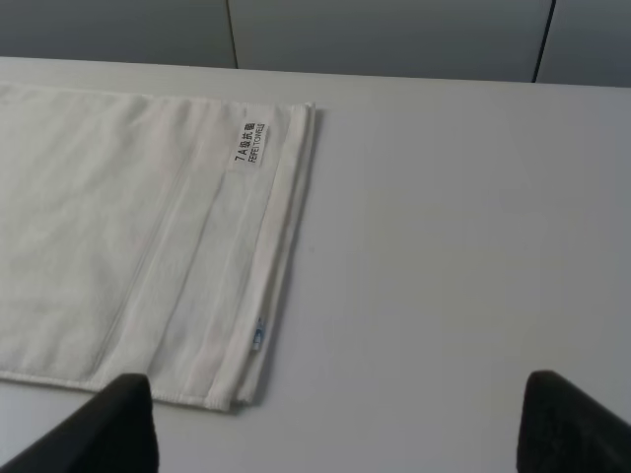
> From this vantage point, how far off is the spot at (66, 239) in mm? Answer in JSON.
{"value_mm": 492}
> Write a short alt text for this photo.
Folded cloth on a plain tabletop
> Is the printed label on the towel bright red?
No, it's white with dark print.
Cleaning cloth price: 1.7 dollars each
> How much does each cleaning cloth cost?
1.7 dollars
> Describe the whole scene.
A pale, folded towel lies on the left side of a smooth, light grey surface, and the rest of the surface is empty. Two dark gripper tips poke in at the bottom corners. A grey panelled background runs along the top.
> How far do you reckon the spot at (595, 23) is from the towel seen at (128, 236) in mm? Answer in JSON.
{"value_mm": 573}
